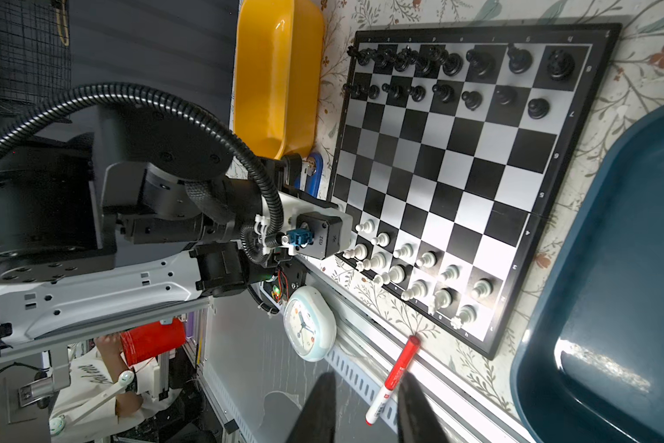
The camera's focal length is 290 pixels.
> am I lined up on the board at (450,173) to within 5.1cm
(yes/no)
no
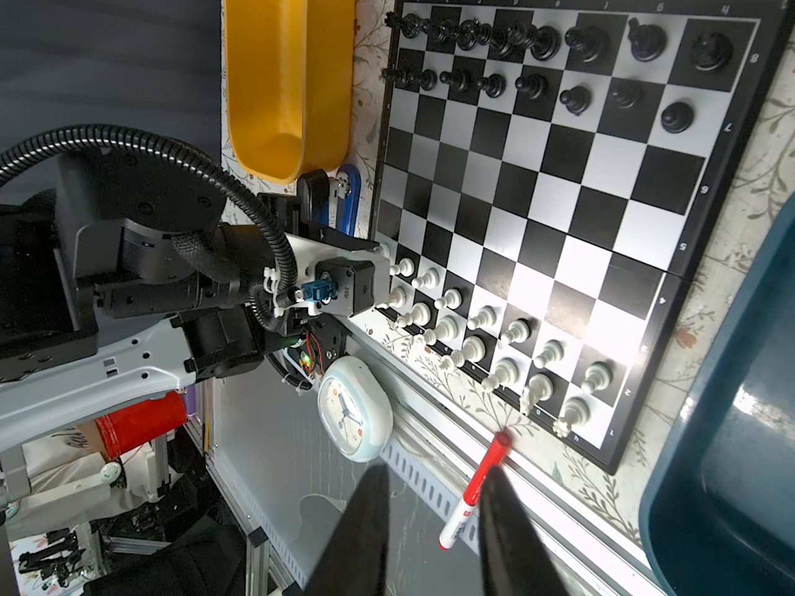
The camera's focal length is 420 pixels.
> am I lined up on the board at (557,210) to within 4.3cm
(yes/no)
no
